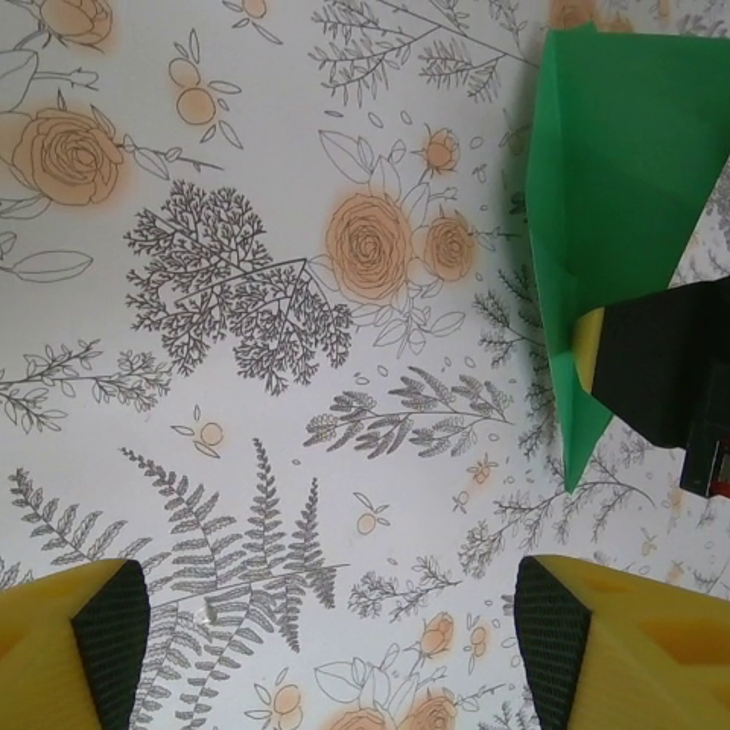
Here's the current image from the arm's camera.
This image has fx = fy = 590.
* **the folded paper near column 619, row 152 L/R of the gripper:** Right
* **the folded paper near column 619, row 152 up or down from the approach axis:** Up
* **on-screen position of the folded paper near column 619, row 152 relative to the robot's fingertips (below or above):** Above
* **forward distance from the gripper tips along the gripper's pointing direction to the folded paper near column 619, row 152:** 19.7 cm
